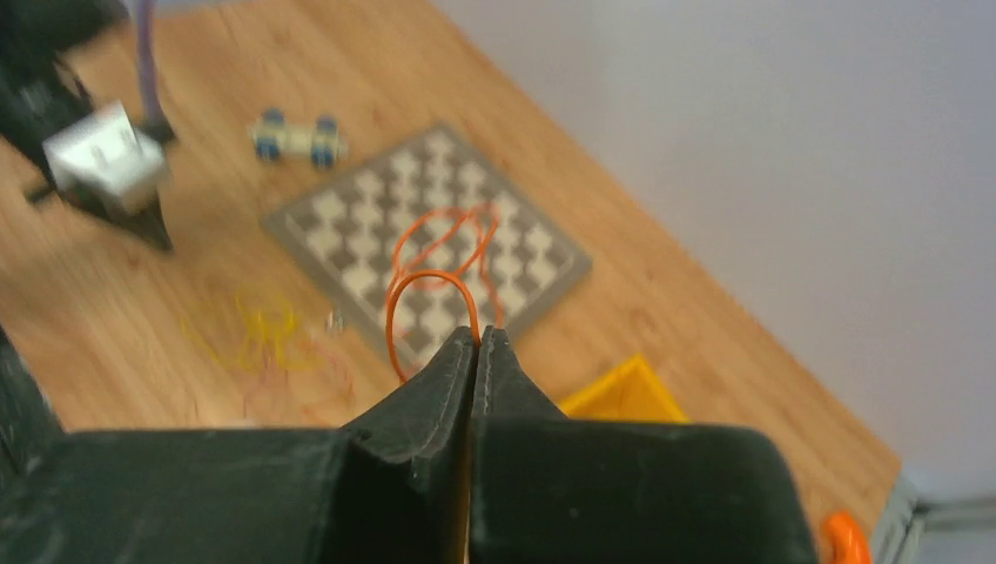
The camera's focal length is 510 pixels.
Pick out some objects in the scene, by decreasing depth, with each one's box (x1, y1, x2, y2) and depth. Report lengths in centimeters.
- toy car: [249, 109, 348, 168]; 61.1 cm
- gray checkered board: [263, 125, 591, 367]; 57.1 cm
- orange plastic object: [558, 355, 689, 423]; 54.0 cm

